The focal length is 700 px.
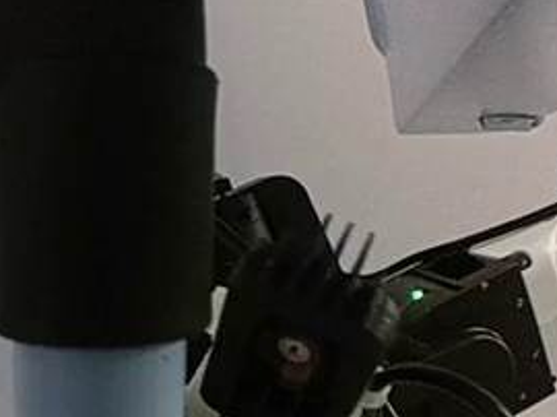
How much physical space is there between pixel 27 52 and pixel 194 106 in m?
0.02

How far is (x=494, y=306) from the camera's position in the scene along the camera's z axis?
0.26 meters

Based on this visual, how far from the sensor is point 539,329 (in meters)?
0.26

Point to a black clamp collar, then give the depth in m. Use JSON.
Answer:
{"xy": [85, 143], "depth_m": 0.062}

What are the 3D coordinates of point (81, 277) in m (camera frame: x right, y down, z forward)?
(-0.018, 0.006, 0.062)

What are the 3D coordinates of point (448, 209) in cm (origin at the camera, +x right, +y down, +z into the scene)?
(11.9, -0.1, 48.3)

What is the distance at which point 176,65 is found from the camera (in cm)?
6.6

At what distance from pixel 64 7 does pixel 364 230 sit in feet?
1.37

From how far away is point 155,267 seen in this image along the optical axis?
65 mm

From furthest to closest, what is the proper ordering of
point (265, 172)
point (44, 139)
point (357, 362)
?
point (265, 172), point (357, 362), point (44, 139)

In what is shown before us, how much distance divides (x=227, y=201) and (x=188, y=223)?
0.621ft

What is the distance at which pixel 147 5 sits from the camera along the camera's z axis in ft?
0.21

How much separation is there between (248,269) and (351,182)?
33.0 centimetres

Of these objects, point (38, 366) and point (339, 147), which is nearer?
point (38, 366)

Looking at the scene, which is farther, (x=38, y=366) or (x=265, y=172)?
(x=265, y=172)

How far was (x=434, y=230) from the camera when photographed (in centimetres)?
48.1

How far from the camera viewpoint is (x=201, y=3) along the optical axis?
71 mm

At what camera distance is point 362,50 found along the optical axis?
1.519ft
